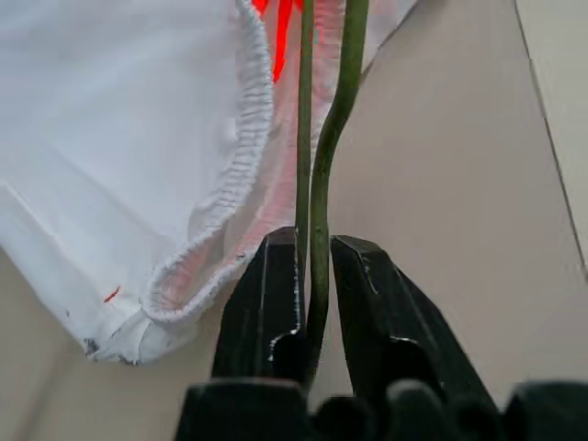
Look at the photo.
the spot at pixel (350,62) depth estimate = 6.8 cm
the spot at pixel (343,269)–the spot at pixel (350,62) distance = 4.2 cm
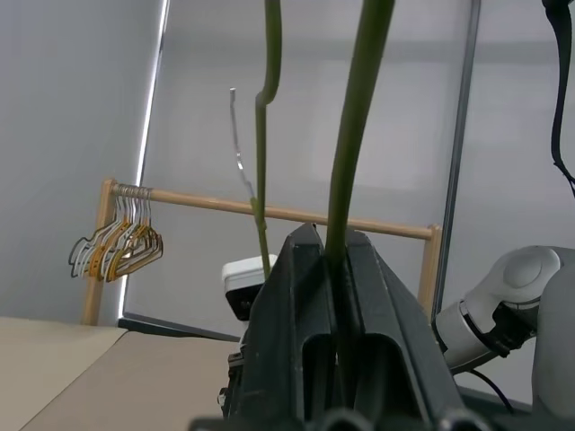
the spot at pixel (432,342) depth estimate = 6.3 cm
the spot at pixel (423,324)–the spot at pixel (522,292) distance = 30.2 cm
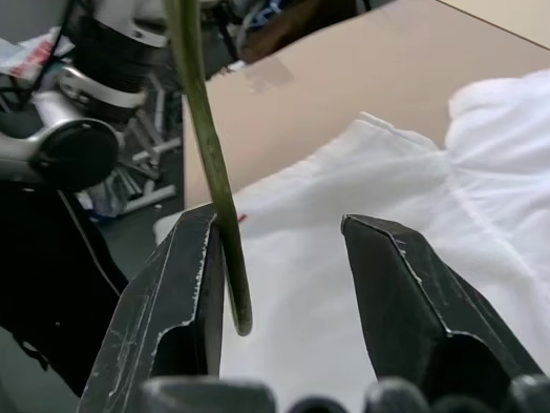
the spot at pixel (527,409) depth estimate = 5.5 cm
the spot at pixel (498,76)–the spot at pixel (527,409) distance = 41.2 cm
